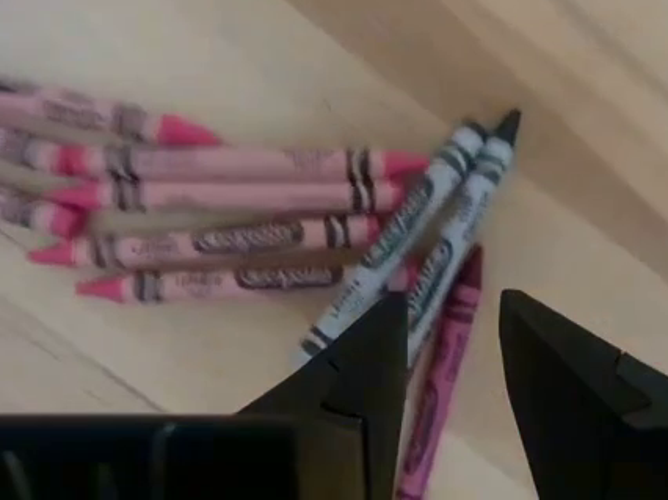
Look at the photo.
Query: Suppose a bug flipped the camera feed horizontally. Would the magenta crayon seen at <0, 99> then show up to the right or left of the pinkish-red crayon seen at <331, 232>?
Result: right
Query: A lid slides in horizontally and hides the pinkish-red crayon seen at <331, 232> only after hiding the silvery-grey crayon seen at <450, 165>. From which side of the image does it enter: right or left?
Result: right
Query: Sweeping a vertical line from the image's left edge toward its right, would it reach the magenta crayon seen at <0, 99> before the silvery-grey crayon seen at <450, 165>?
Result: yes
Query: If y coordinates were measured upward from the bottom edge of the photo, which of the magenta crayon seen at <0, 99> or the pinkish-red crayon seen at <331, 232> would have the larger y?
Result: the magenta crayon
